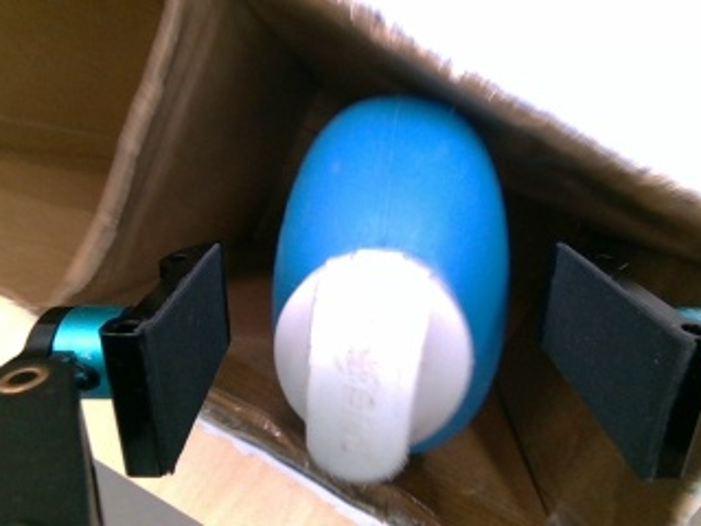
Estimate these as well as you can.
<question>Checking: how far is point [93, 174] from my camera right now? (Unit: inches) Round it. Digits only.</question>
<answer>9</answer>
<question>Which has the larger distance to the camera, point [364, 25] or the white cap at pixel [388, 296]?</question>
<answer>point [364, 25]</answer>
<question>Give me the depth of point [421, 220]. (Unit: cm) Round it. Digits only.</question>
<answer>11</answer>
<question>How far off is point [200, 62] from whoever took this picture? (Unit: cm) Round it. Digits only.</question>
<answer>13</answer>
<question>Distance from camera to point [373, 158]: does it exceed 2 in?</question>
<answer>yes</answer>
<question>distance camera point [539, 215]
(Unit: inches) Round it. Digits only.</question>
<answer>10</answer>
